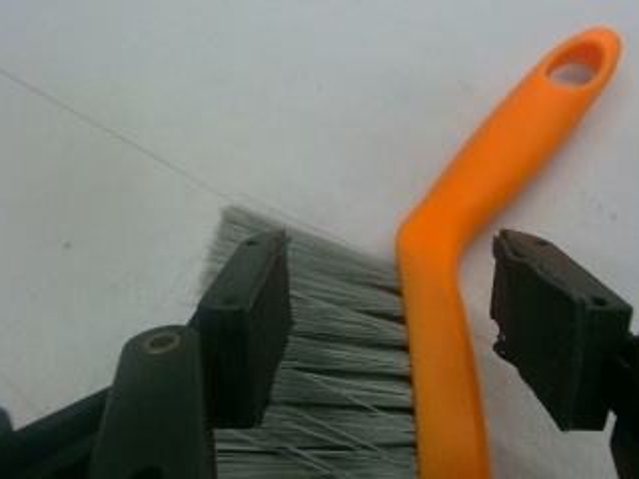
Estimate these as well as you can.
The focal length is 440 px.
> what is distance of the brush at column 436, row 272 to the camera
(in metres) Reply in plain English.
Looks like 0.111 m.
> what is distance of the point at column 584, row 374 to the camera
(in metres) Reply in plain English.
Looks like 0.066 m.
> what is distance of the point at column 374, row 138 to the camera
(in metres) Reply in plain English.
Looks like 0.163 m.
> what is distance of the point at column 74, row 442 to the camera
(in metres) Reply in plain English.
Looks like 0.061 m.
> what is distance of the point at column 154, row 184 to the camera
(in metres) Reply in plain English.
Looks like 0.178 m.
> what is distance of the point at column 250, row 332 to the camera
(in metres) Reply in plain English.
Looks like 0.070 m.
